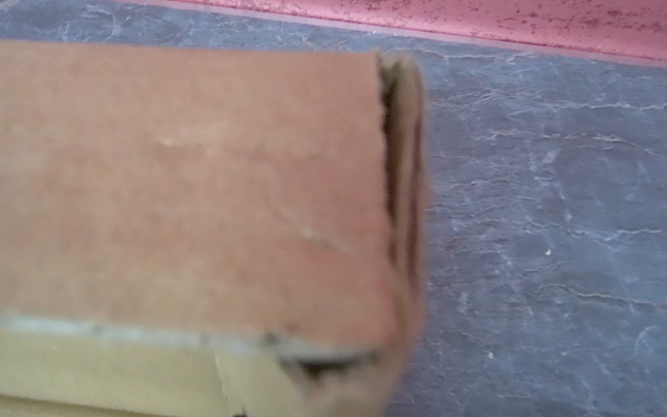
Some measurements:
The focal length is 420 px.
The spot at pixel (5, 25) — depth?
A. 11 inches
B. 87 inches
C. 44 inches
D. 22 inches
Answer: A.
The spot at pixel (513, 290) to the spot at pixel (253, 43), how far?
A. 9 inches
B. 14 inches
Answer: A.
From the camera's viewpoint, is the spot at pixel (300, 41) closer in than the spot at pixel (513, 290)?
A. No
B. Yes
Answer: A.
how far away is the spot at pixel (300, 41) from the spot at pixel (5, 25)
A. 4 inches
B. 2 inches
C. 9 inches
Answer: C.
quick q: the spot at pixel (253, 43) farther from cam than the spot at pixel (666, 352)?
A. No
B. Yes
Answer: B.
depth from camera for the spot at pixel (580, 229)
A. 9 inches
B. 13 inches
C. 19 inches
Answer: A.
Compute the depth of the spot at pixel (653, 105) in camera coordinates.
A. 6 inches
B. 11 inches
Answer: B.
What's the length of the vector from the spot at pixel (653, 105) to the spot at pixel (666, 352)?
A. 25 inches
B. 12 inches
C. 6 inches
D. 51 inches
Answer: C.
